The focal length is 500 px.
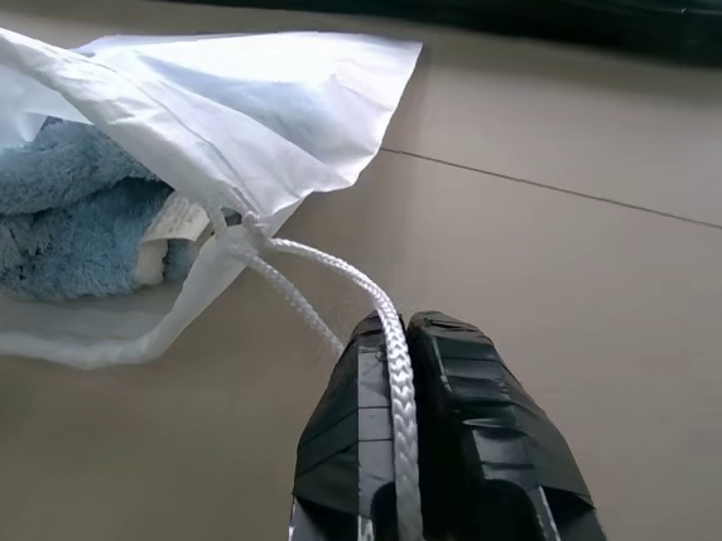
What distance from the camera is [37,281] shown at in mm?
162

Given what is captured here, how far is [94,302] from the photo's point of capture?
0.557 feet

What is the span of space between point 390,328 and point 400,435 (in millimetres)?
21

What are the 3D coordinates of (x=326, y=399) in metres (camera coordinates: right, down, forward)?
(-0.005, 0.018, 0.069)

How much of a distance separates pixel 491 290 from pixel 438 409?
0.127 m

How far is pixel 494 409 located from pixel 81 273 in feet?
0.484

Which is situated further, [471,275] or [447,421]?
[471,275]

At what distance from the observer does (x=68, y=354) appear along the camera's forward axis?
16.1 cm

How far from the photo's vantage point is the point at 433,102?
260mm

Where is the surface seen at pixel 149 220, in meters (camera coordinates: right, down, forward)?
(-0.070, -0.017, 0.164)

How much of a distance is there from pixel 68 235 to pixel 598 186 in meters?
0.213

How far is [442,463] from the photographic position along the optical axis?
62 millimetres

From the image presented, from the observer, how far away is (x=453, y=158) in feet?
0.782

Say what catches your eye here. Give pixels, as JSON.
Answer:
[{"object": "white cord", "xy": [369, 286]}]

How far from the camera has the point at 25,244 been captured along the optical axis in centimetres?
16.2

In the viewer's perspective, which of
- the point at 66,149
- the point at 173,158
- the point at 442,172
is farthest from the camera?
the point at 442,172

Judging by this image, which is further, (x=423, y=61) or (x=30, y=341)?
(x=423, y=61)

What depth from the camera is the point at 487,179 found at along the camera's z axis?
0.753 ft
